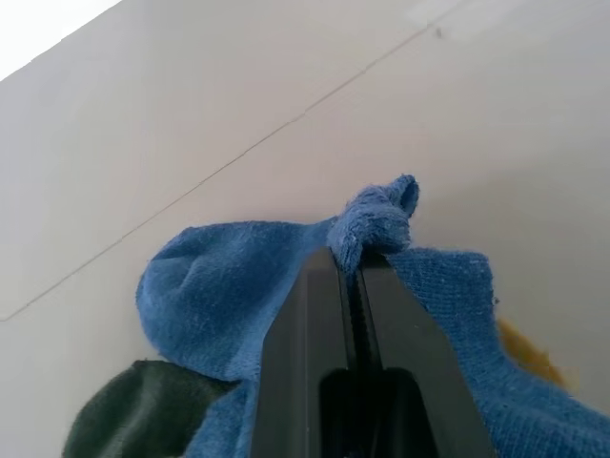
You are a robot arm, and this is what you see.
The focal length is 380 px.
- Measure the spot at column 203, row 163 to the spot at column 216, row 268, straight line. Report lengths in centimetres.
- About 11.2 centimetres, straight-line.
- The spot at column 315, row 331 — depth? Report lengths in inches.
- Depth: 2.5 inches.
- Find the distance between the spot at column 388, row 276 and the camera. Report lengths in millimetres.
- That's 78 millimetres.
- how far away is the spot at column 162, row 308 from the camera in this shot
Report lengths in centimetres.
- Looks like 14.7 centimetres.
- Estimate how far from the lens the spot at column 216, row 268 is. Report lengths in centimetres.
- Roughly 15.1 centimetres from the viewpoint.
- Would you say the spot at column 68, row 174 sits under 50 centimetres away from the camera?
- Yes
